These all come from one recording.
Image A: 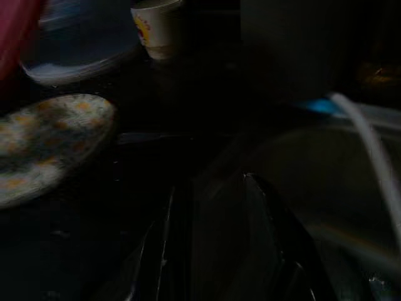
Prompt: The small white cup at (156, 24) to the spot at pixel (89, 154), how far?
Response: 239 millimeters

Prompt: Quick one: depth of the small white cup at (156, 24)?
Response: 398 millimeters

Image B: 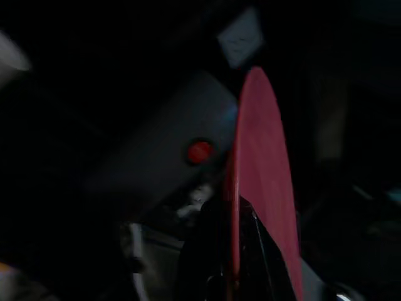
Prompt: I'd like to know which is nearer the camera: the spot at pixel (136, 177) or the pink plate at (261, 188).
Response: The pink plate at (261, 188)

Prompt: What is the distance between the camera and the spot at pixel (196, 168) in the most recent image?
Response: 375 millimeters

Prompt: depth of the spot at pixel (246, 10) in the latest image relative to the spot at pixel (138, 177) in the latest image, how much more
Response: 98 millimeters

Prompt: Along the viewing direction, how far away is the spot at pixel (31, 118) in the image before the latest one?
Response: 345 millimeters

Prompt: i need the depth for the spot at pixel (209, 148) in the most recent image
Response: 358 millimeters

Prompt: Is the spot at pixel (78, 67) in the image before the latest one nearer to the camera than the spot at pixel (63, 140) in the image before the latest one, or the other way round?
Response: The spot at pixel (63, 140) in the image before the latest one

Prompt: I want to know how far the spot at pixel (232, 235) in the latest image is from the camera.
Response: 76 millimeters

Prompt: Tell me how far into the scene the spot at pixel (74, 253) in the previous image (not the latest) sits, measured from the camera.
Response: 192 millimeters

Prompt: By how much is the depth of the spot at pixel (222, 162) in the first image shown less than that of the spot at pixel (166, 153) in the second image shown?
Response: 104 millimeters

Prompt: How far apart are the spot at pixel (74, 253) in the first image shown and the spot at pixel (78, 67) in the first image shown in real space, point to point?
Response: 343 millimeters

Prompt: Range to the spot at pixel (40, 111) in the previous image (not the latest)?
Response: 350 millimeters

